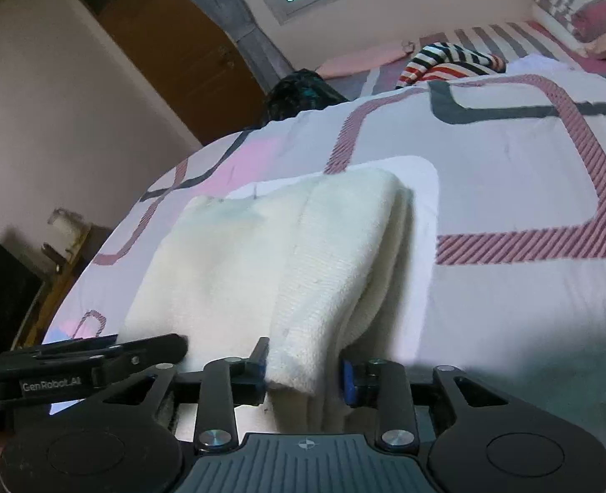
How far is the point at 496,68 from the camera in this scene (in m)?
0.552

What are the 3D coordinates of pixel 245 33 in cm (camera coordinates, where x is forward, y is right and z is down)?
(150.1, -33.9, -126.1)

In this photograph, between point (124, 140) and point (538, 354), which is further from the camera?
point (124, 140)

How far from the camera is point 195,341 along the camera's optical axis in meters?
0.158

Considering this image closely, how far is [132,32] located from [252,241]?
252.2cm

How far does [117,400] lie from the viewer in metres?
0.065

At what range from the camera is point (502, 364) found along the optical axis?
4.07 inches

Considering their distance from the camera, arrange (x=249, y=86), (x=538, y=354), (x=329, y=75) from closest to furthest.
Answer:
(x=538, y=354) < (x=329, y=75) < (x=249, y=86)

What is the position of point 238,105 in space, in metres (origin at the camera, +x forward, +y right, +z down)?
(2.015, -0.450, -1.002)

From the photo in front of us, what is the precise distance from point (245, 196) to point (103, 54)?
2631 millimetres

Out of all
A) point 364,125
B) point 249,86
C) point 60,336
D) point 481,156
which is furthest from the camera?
point 249,86

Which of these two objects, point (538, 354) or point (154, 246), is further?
point (154, 246)

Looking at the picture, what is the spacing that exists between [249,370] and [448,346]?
8.7 cm

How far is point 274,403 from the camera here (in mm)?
107

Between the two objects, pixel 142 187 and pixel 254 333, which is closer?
pixel 254 333

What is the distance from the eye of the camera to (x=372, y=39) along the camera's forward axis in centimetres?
144.8

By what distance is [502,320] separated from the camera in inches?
4.54

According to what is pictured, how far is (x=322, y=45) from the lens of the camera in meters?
1.564

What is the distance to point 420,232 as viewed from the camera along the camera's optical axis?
0.565 ft

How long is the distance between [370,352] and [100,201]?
230.6 centimetres

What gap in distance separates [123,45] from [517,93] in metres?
2.653

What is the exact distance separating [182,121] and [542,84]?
254.8cm

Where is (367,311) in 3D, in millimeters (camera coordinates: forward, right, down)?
(134, 29, 29)
